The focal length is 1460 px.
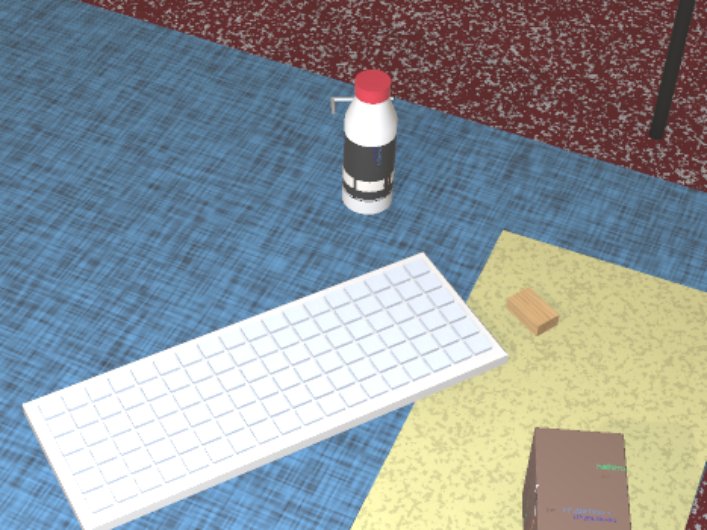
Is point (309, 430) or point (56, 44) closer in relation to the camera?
point (309, 430)

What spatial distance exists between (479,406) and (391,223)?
21.4cm

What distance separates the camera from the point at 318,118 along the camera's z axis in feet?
4.52

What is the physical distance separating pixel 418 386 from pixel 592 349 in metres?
0.15

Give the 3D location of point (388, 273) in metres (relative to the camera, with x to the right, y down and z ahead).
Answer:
(0.029, 0.007, 1.214)

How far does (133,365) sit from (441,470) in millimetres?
252

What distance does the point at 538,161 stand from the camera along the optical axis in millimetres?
1344

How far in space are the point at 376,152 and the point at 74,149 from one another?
0.963 ft

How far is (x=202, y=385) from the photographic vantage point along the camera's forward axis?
3.685ft

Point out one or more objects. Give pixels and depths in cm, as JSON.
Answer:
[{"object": "keyboard", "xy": [258, 391], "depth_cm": 112.1}, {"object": "box", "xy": [577, 523], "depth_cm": 96.9}, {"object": "bottle", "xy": [370, 144], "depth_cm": 123.0}, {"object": "block", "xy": [532, 311], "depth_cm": 119.5}]

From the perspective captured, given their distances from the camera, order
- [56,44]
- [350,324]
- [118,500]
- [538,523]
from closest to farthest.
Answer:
1. [538,523]
2. [118,500]
3. [350,324]
4. [56,44]

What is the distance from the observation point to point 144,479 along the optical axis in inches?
41.73

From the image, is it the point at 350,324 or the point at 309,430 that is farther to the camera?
the point at 350,324

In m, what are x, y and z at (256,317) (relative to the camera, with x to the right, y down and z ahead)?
(-0.078, 0.042, 1.179)

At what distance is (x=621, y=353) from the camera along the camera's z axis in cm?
118.2

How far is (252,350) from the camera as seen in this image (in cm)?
115.4

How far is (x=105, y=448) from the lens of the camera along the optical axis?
107.8 cm

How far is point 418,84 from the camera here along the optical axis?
2845 mm
